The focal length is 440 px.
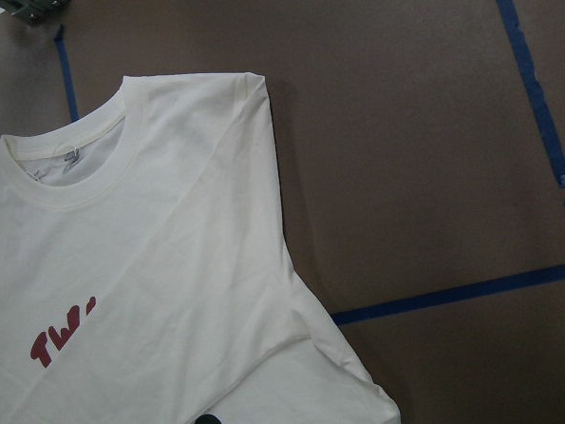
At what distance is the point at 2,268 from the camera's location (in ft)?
1.569

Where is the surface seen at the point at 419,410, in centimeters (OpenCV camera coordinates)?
(10.1, 14.7, 32.5)

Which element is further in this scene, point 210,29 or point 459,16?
point 210,29

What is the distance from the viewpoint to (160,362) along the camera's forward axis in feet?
1.310

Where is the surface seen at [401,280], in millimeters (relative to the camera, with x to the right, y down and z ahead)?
(90, 52, 334)

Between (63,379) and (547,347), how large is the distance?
1.418 ft

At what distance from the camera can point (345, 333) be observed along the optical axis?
0.347 metres

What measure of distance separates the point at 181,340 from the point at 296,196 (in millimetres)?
165

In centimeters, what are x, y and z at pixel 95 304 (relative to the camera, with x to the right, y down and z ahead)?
(-18.3, 9.1, 43.0)

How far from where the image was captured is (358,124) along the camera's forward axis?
1.151 ft

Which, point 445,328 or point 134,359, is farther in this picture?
point 134,359

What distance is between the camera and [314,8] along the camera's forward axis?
1.207 feet

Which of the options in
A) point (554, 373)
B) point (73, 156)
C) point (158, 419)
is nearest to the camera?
point (554, 373)

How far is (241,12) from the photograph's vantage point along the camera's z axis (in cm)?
39.2

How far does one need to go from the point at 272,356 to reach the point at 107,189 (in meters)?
0.227

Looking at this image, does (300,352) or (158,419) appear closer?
(300,352)

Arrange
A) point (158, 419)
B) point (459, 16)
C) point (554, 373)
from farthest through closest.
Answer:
1. point (158, 419)
2. point (459, 16)
3. point (554, 373)

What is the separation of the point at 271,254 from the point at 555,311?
0.682 ft

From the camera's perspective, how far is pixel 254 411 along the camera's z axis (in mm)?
368

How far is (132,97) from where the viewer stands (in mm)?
428

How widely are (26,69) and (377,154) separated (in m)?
0.397

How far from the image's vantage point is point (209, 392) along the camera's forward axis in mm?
380

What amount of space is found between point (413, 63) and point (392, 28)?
34 millimetres
